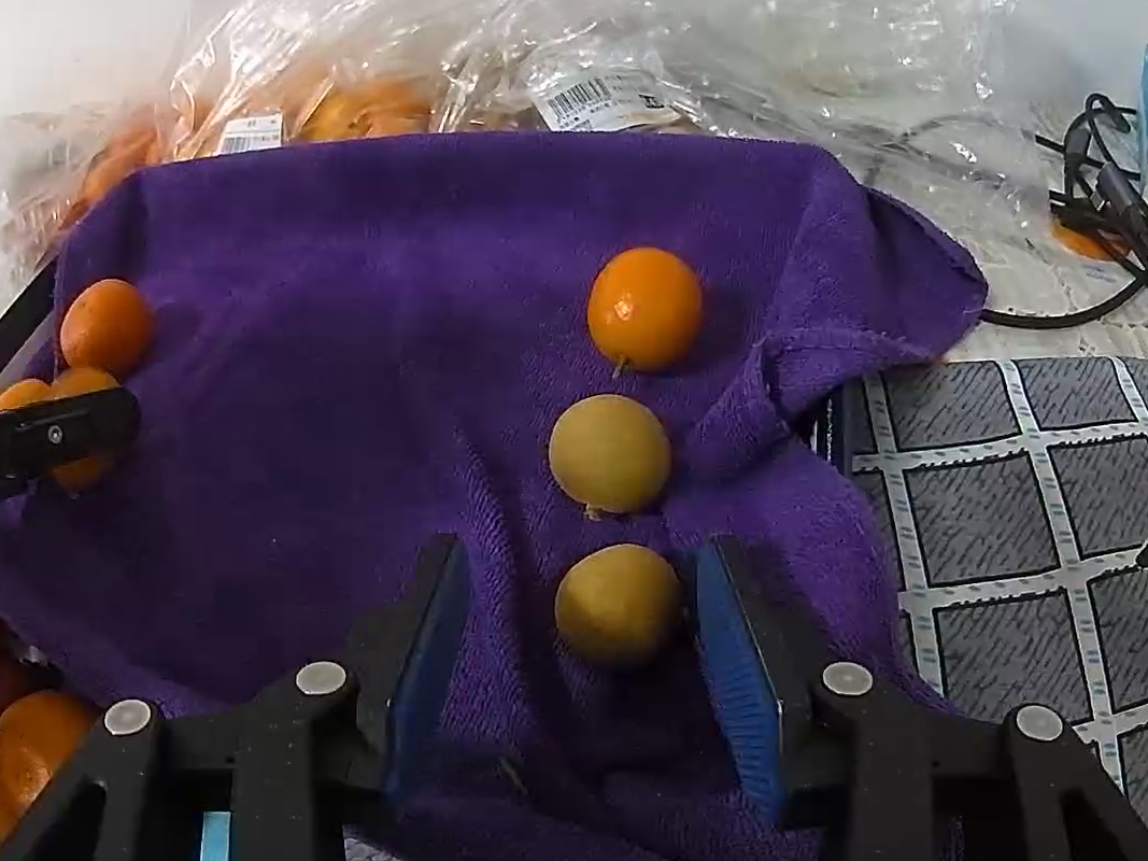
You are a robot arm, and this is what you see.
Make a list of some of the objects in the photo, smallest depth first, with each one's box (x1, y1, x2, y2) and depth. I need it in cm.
orange fruit: [587, 246, 703, 372]; 16.7 cm
orange fruit: [59, 279, 153, 376]; 20.1 cm

